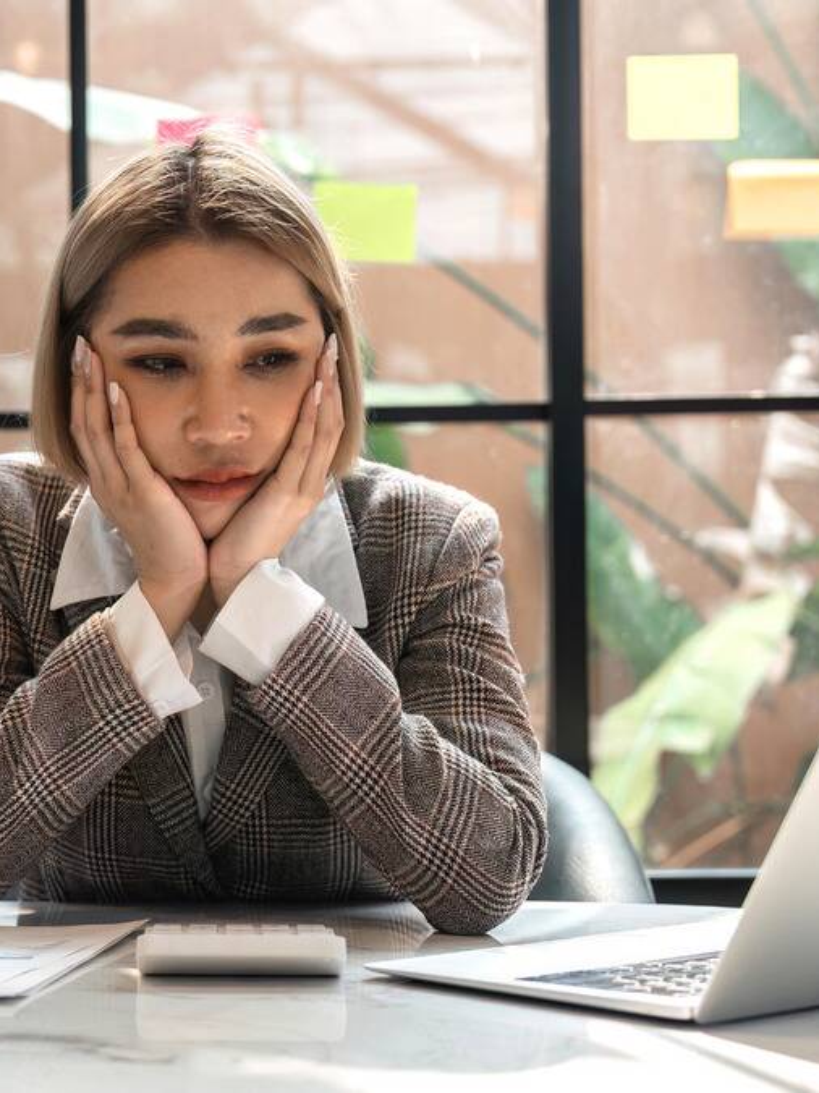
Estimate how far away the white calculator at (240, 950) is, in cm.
112.9
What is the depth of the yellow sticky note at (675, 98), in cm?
278.9
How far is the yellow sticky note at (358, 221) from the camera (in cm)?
284.2
